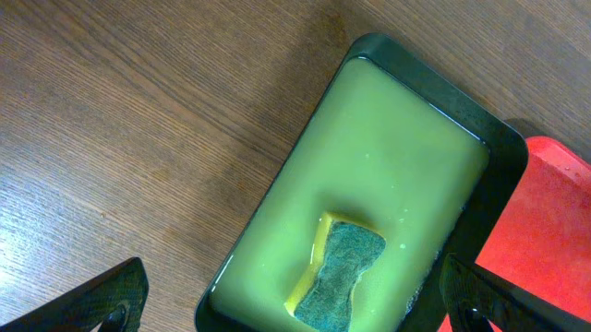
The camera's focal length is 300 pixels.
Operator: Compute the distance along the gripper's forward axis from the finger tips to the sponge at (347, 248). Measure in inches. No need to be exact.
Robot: 5in
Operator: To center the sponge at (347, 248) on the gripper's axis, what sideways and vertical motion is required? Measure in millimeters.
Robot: Right 43mm; down 98mm
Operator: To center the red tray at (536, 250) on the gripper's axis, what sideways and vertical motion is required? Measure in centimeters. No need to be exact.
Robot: Right 25cm; down 15cm
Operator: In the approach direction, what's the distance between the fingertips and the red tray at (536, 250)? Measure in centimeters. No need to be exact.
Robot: 17cm
